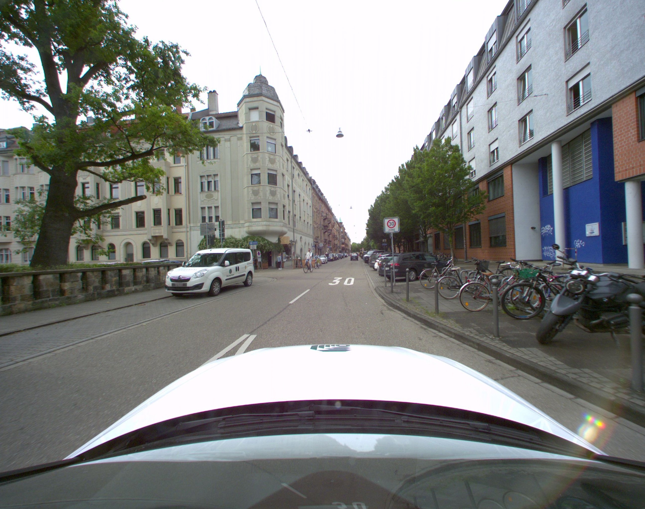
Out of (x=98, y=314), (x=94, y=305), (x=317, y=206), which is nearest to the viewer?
(x=98, y=314)

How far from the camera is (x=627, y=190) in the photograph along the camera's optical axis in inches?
391

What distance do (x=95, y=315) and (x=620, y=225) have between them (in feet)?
67.1

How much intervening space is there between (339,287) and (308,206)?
36.9 metres

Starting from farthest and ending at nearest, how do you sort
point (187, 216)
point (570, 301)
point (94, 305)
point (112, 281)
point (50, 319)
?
point (187, 216)
point (112, 281)
point (94, 305)
point (50, 319)
point (570, 301)

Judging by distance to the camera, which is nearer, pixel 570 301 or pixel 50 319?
pixel 570 301

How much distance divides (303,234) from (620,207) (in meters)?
34.7

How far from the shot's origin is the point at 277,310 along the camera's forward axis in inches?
263

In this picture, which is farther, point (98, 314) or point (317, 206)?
point (317, 206)

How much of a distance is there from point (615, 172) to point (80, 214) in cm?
2434

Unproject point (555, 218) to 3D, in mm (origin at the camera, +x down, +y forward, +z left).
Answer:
(-1919, 13557, -12840)

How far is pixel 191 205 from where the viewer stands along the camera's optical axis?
2788 cm

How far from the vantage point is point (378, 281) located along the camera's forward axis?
13.2 meters

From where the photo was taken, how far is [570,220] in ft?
43.7

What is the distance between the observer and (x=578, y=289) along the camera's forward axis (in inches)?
129

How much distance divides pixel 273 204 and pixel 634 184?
2522 centimetres

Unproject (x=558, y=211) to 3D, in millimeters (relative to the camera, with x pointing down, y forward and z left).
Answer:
(-2266, 13439, -12902)

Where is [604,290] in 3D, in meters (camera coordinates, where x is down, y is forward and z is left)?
(0.50, 3.24, -3.72)

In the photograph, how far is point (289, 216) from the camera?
110 ft

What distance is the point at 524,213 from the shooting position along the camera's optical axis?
16.9m

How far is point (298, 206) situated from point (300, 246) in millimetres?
6164

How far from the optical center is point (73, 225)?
38.2 feet

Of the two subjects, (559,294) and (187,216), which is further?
(187,216)
